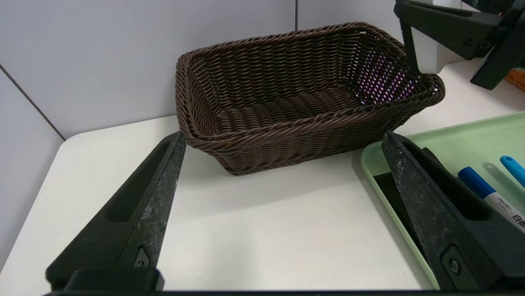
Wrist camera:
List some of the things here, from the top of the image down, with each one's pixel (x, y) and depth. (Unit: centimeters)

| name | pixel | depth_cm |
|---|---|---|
| brown wicker basket | [252, 105] | 43.4 |
| green plastic tray | [480, 145] | 34.8 |
| blue pen | [515, 168] | 30.1 |
| blue and white marker | [467, 175] | 30.4 |

